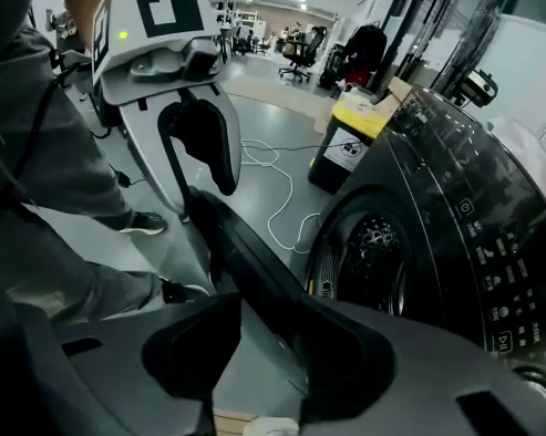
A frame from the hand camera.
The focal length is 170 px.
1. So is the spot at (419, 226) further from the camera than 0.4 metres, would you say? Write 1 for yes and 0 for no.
0
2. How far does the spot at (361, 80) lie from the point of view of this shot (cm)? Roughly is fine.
~216 centimetres.
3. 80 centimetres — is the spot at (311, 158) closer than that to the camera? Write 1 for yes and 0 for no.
0
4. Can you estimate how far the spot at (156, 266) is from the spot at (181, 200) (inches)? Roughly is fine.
~35 inches.
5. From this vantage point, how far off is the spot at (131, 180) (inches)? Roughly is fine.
~40 inches.
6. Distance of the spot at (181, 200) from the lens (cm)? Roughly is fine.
~12 centimetres.
